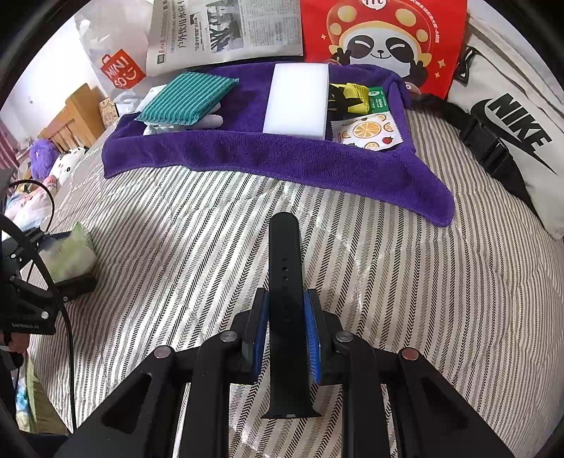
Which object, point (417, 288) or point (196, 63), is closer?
point (417, 288)

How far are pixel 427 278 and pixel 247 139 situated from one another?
6.46 inches

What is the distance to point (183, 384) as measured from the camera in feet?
0.20

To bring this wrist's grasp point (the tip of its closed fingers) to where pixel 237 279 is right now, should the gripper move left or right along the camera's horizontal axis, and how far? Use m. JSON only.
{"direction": "left", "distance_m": 0.033}

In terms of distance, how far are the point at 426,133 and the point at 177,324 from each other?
31.4 cm

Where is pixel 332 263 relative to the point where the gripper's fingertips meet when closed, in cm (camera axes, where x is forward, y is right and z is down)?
(0.7, 2.9, -2.1)

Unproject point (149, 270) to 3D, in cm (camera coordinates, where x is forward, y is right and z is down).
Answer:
(14.6, -10.9, 2.4)

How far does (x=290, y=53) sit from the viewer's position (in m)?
0.24

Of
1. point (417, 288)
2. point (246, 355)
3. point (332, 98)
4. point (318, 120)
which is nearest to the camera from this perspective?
point (246, 355)

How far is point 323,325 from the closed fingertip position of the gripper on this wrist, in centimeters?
4.6

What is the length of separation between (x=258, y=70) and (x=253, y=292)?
1.045ft

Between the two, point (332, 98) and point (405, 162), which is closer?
point (405, 162)

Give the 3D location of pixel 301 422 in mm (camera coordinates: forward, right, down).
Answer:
(91, 9, 104)

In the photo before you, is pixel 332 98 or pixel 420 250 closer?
pixel 420 250

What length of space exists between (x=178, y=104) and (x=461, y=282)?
1.032 ft

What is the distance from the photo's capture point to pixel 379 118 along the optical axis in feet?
0.55

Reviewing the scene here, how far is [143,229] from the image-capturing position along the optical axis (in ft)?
0.55

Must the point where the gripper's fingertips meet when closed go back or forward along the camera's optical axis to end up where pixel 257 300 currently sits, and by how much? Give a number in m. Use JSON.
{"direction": "back", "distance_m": 0.022}

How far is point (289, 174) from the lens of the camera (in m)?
0.17

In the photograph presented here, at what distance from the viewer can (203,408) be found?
0.04 metres

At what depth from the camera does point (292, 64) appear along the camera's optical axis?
15.2 cm

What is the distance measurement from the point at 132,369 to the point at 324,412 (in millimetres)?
136

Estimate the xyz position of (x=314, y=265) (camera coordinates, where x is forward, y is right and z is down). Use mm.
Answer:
(137, 18, 16)

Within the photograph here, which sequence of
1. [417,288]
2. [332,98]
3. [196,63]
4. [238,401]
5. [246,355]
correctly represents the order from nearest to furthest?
[246,355], [238,401], [417,288], [332,98], [196,63]

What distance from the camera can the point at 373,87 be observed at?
0.22 m

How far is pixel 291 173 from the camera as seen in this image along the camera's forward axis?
165 millimetres

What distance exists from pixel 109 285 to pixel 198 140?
152mm
